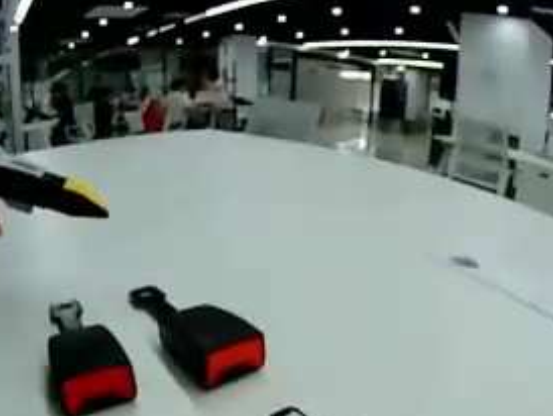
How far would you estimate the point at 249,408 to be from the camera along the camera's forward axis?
0.795ft

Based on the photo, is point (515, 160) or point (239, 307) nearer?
point (239, 307)

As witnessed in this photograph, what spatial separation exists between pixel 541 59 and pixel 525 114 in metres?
0.742

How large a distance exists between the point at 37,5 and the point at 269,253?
20.480 feet

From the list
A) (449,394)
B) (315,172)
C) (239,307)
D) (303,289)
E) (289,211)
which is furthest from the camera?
(315,172)

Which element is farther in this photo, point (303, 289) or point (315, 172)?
point (315, 172)

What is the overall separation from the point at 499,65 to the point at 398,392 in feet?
17.746

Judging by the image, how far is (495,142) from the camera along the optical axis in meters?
2.846

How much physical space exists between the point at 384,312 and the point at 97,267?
0.984ft

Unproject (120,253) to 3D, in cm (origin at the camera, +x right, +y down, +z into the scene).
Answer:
(-18.1, 4.9, 47.4)

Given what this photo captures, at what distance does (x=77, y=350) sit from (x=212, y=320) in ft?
0.313

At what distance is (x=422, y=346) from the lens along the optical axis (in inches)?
12.77

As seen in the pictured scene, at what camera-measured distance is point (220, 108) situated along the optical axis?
557.0cm

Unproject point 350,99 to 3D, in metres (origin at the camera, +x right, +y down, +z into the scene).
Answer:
(1.065, -1.581, 6.000)

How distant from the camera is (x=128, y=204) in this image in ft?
2.214

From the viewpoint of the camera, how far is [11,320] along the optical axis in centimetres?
31.8

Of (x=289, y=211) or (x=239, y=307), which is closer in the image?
(x=239, y=307)

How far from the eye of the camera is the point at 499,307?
40.7cm

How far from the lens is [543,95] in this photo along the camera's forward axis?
4.278m

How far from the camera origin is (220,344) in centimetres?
25.7

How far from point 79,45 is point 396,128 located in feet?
15.179

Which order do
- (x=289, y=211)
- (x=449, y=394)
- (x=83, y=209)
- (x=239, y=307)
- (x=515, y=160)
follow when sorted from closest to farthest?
(x=449, y=394), (x=83, y=209), (x=239, y=307), (x=289, y=211), (x=515, y=160)

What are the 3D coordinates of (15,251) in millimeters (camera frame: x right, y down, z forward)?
(-329, 40, 471)
